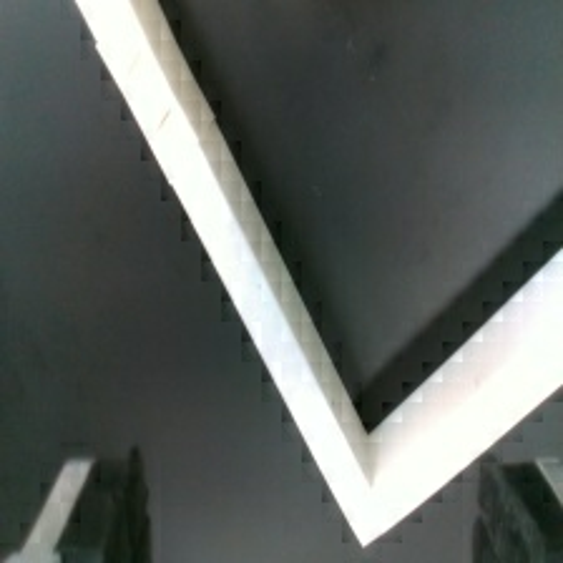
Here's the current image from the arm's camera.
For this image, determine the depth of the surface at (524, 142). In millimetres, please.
Looks like 211 mm.

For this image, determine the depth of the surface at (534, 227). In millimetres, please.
Looks like 221 mm.

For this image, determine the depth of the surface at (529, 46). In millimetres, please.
Looks like 199 mm.

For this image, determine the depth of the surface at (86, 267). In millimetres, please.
Looks like 261 mm.

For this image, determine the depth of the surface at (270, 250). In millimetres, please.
Looks like 232 mm.

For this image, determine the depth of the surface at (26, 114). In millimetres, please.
Looks like 239 mm.

